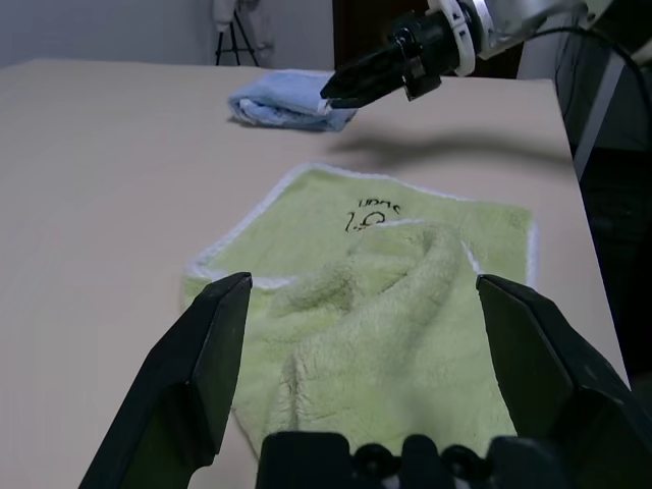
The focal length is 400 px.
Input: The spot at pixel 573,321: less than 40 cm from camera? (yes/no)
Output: Yes.
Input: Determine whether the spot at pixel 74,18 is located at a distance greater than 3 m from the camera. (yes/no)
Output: No.
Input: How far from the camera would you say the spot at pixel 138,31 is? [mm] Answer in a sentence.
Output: Seen from the camera, the spot at pixel 138,31 lies at a depth of 1651 mm.
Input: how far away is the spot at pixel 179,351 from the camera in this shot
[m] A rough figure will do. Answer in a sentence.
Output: The spot at pixel 179,351 has a depth from the camera of 0.08 m.
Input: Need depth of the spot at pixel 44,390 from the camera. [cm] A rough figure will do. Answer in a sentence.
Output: The spot at pixel 44,390 has a depth from the camera of 22 cm.
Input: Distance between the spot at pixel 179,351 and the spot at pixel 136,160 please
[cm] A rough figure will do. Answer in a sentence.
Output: The spot at pixel 179,351 and the spot at pixel 136,160 sit about 45 cm from each other.
